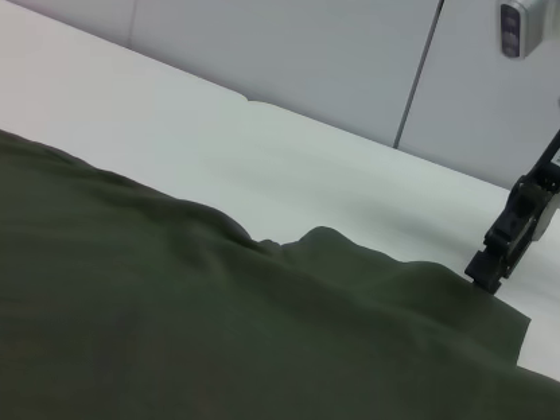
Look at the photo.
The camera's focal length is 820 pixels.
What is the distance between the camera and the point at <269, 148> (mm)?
I'd estimate 832 millimeters.
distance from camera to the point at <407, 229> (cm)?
72.2 centimeters from the camera.
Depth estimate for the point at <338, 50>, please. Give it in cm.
93.9 centimeters, roughly.
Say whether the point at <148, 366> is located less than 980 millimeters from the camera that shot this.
yes
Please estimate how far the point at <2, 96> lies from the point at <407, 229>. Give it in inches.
Somewhere around 15.6 inches.
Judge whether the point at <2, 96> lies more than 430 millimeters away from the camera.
yes
